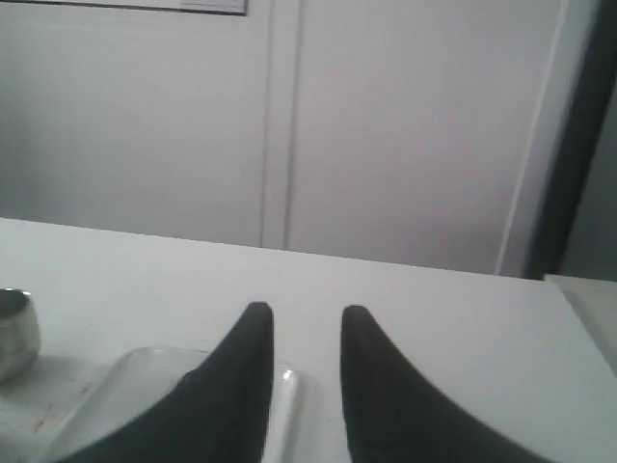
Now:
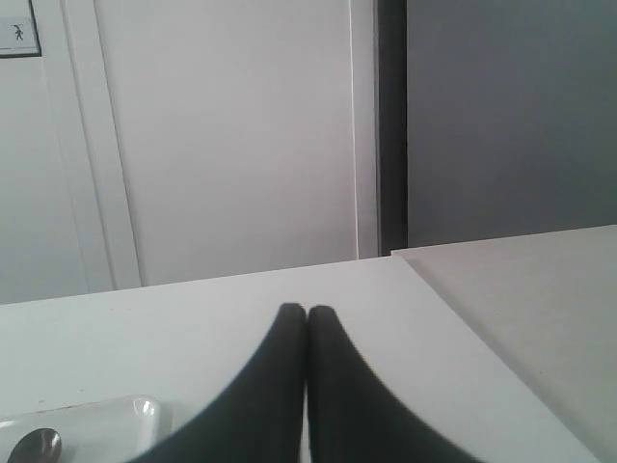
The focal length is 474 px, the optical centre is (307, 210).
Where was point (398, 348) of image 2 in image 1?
[540, 396]
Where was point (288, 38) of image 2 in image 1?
[485, 23]
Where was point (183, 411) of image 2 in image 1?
[317, 387]
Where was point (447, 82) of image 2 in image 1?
out of view
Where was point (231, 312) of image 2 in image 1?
[370, 300]
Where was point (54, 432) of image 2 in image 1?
hidden
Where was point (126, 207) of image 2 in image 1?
[286, 166]
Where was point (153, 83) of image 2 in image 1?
[337, 53]
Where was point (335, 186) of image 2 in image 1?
[495, 188]
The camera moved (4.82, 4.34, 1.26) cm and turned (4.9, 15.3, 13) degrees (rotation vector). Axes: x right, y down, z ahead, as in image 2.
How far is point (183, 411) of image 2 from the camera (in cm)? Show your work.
Same point in image 1: (317, 387)
Lens distortion: small
Without the rotation = (317, 387) rotated by (-4.9, -15.3, -13) degrees = (235, 446)
Parallax in x = 235 - 183 = 52 px
Pixels from centre = 235 - 307 = -72 px
Depth = (focal length * move right - pixels from centre * move ahead) / parallax = (474 * 4.82 - (-72) * 1.26) / 52 = (2284.68 - (-90.72)) / 52 = 2375.4 / 52 = 45.7 cm
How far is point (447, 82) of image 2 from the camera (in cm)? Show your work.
Same point in image 1: out of view, so can't triangulate
Depth ≈ 104.6 cm
